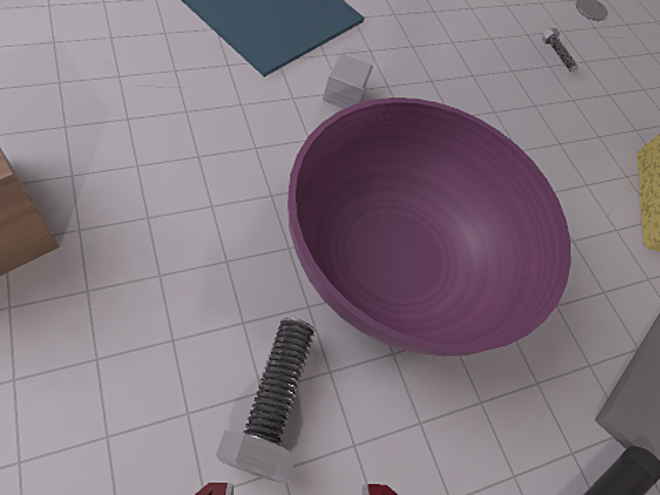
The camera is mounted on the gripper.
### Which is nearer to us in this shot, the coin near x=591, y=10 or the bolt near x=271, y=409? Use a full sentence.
In the depth comparison of the coin near x=591, y=10 and the bolt near x=271, y=409, the closer one is the bolt.

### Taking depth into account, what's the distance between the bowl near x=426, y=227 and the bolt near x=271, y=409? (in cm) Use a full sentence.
The real-world distance between the bowl near x=426, y=227 and the bolt near x=271, y=409 is approximately 12.4 cm.

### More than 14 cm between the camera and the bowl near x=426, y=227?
Yes

